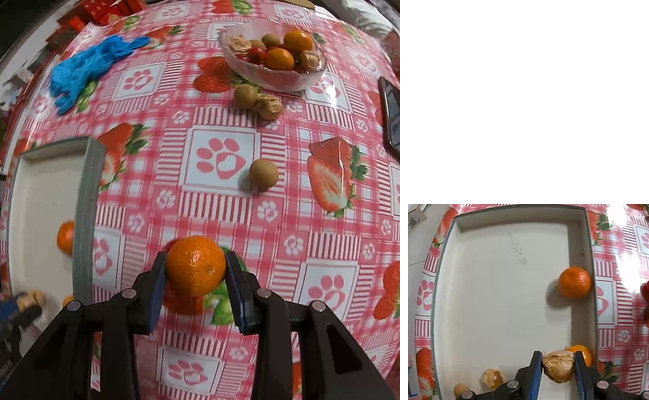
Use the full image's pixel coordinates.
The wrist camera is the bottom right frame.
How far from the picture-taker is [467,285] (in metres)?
0.212

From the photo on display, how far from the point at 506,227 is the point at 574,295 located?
6.05 inches

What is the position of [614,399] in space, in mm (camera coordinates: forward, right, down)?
(53, 40, 47)

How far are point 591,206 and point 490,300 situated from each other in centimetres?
23.4

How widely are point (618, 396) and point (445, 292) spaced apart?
23.8 centimetres

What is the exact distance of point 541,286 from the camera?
198 millimetres

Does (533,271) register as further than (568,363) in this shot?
Yes

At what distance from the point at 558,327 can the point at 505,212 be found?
0.187m

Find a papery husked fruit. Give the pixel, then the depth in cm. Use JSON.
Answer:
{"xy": [558, 365], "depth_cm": 10.0}

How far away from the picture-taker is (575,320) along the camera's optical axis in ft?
0.609

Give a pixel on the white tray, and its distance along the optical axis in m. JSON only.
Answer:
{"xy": [497, 301], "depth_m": 0.201}

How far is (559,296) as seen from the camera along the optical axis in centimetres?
19.3

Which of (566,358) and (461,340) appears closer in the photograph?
(566,358)

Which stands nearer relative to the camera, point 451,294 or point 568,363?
point 568,363

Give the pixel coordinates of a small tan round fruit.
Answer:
(460, 389)

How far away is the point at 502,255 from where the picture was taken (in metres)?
0.213

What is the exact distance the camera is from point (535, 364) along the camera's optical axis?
97 millimetres

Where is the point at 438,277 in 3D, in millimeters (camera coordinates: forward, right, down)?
(189, -132, -37)

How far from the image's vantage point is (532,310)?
19.4 cm

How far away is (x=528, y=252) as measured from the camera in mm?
209
